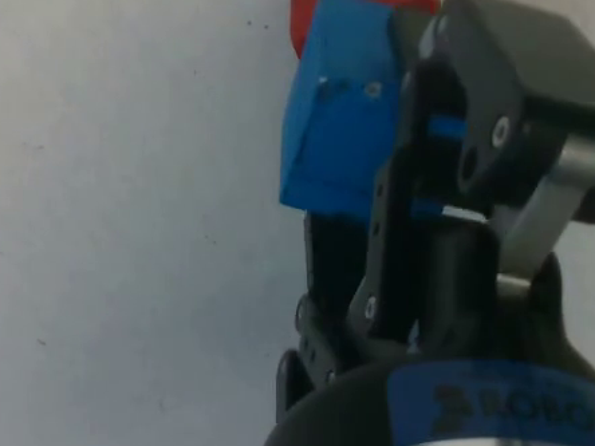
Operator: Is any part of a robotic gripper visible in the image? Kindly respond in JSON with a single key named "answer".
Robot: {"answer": "yes"}
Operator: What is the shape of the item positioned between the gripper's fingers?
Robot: Block-like, roughly cubic
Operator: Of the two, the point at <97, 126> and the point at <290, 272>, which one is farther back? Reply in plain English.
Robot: The more distant is the point at <290, 272>.
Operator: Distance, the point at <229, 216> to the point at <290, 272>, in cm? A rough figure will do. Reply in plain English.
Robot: That's roughly 5 centimetres.
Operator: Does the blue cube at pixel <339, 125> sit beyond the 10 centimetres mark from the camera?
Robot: yes
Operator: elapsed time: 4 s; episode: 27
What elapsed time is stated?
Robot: The stated elapsed time is 4 s.
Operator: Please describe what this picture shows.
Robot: A black robotic gripper is positioned around a blue block above a pale, lightly speckled surface, with a red object partly visible at the top edge.
